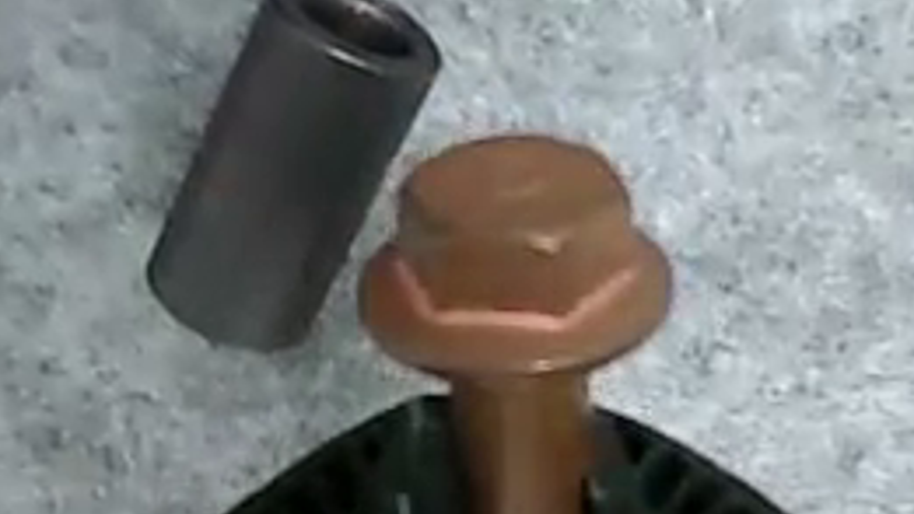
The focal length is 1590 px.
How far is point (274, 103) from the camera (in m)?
0.15
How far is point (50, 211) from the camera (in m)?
0.17
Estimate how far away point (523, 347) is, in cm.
11.0
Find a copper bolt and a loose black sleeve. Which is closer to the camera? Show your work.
Copper bolt: pixel (513, 250), depth ≈ 10.9 cm
Loose black sleeve: pixel (292, 204), depth ≈ 15.6 cm
Depths: 10.9 < 15.6
Closer to the camera: copper bolt
